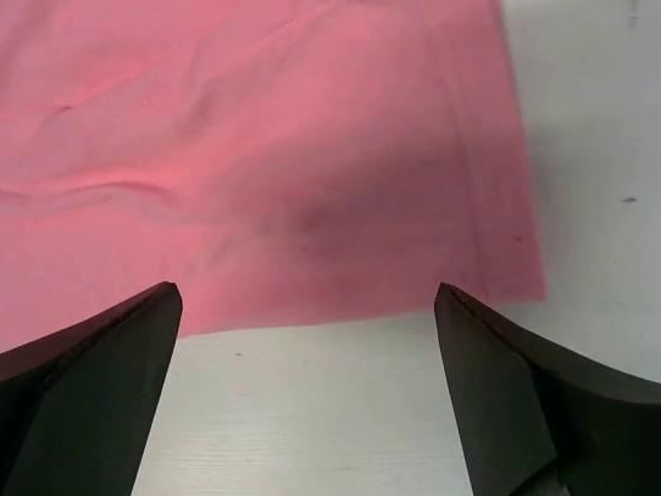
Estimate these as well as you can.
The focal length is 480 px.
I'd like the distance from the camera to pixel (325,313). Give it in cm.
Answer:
23.4 cm
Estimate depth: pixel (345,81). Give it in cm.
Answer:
18.2 cm
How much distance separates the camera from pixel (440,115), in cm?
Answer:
18.1 cm
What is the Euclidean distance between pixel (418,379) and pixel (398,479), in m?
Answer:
0.079 m
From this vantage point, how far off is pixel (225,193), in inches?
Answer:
8.4 in
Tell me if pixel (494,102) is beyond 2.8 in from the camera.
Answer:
yes
